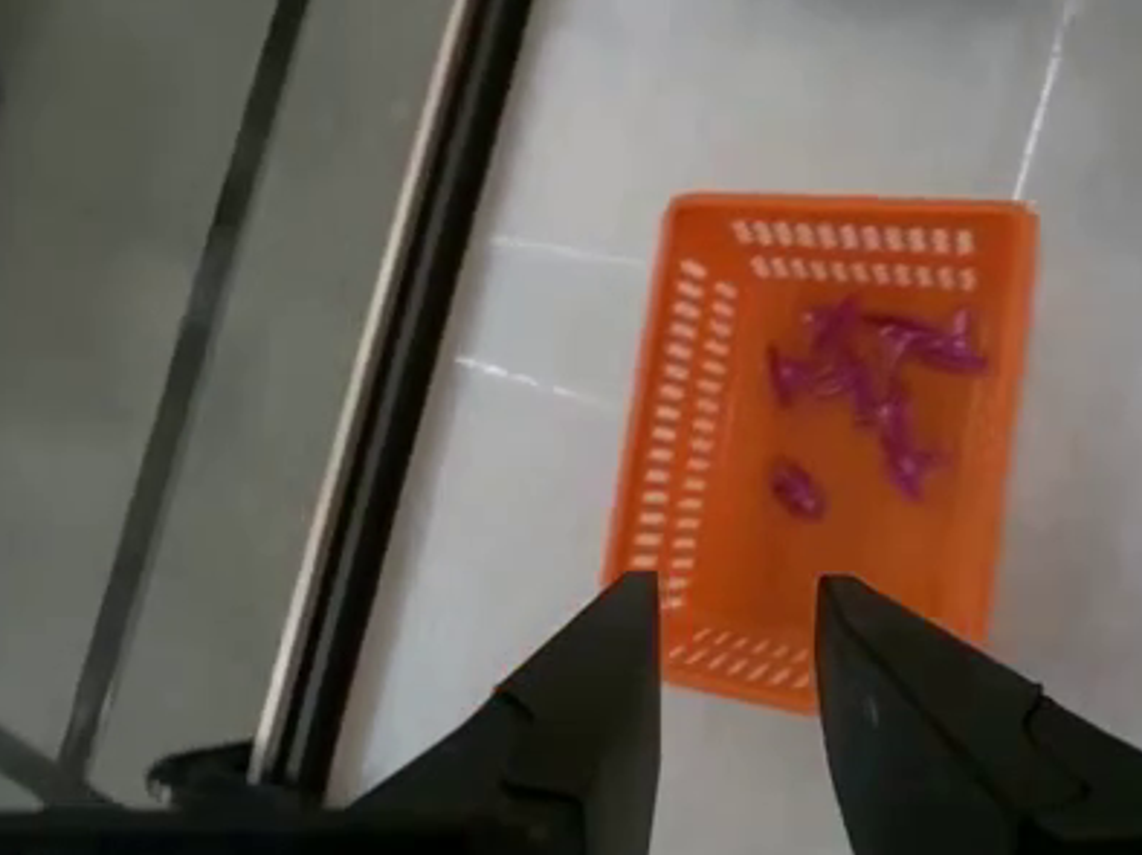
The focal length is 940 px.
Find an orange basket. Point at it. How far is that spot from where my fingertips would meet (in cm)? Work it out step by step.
Where the fingertips would meet: pixel (741, 618), depth ≈ 11.0 cm
Orange basket: pixel (766, 256), depth ≈ 32.3 cm
Forward = object depth - fingertip depth = 32.3 - 11.0 = 21.3 cm
Right of the fingertips ≈ 2.8 cm
Down from the fingertips ≈ -8.7 cm
Distance = √(forward² + right² + down²) = √(21.3² + 2.8² + (-8.7)²) = 23.2 cm
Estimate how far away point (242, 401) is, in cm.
159.6
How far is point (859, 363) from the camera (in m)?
0.326
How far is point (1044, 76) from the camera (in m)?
0.318
